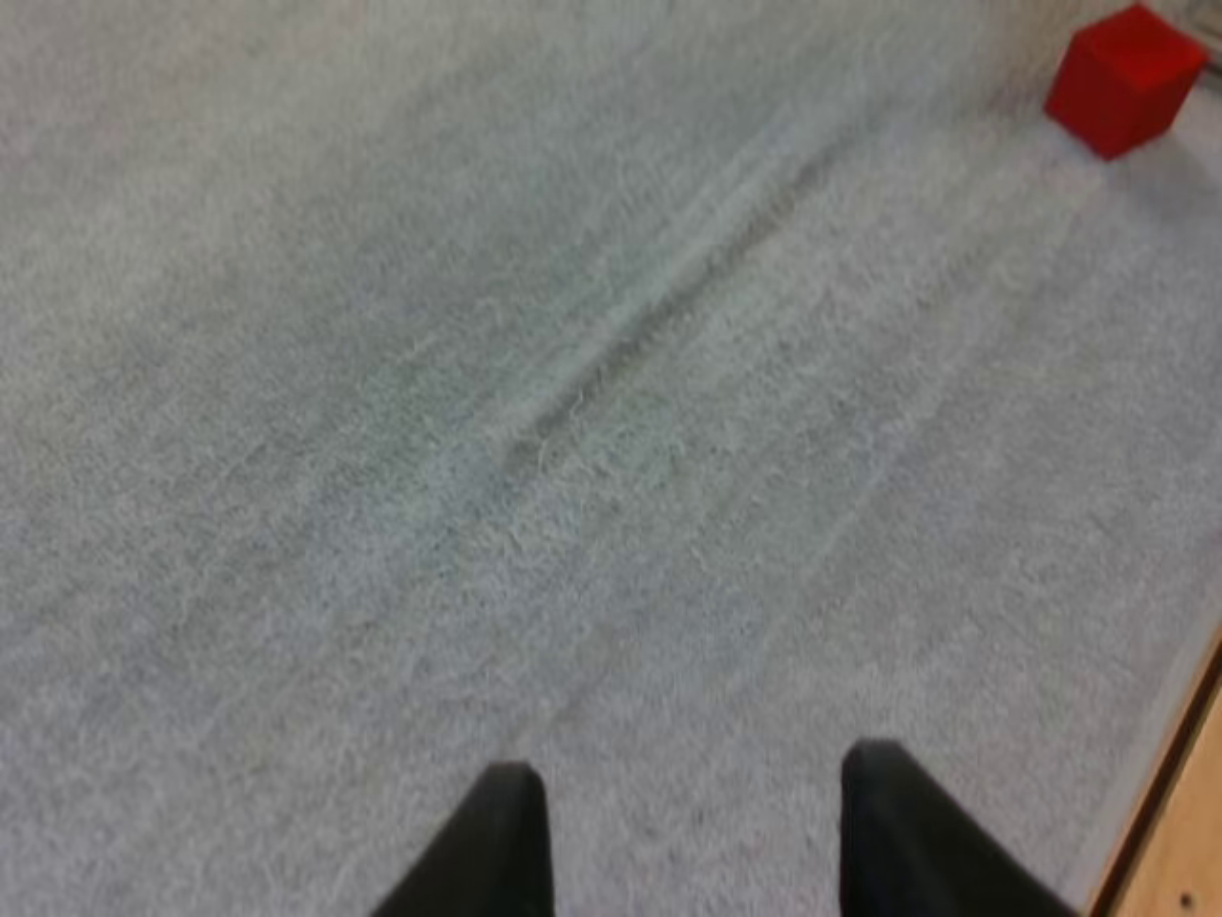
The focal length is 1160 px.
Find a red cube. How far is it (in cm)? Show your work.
Pixel: (1127, 79)
Opposite edges: (1070, 44), (1174, 118)
Size in pixels = √((1174 − 1070)² + (118 − 44)²) = 128 px
Physical size ≈ 5.0 cm
Distance = focal length × physical size / size in pixels = 1160 × 5.0 / 128 = 45.3 cm
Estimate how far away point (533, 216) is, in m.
0.423
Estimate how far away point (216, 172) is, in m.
0.426
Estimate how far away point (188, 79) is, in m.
0.450
